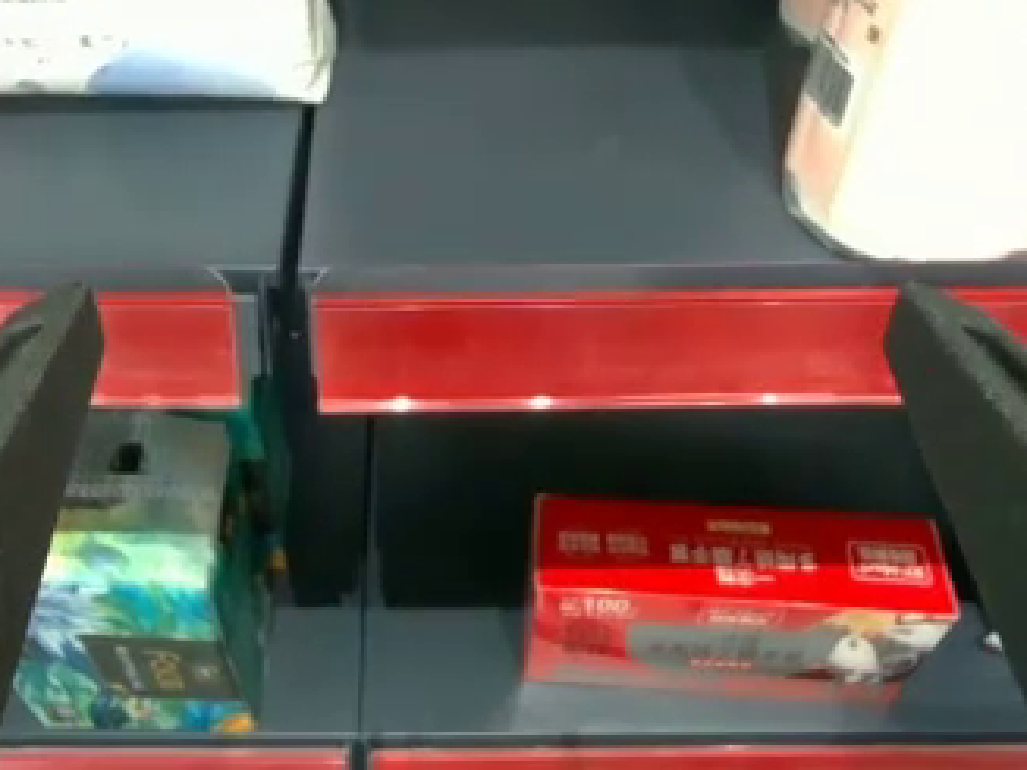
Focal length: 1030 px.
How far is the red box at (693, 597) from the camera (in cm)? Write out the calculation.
Physical size ≈ 23.7 cm
Opposite edges: (536, 589), (956, 612)
Size in the image = √((956 - 536)² + (612 - 589)²) = 421 px
Distance = focal length · physical size / size in the image = 1030 · 23.7 / 421 = 58.0 cm
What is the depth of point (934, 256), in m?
0.327
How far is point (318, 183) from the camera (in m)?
0.360
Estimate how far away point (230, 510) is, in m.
0.553
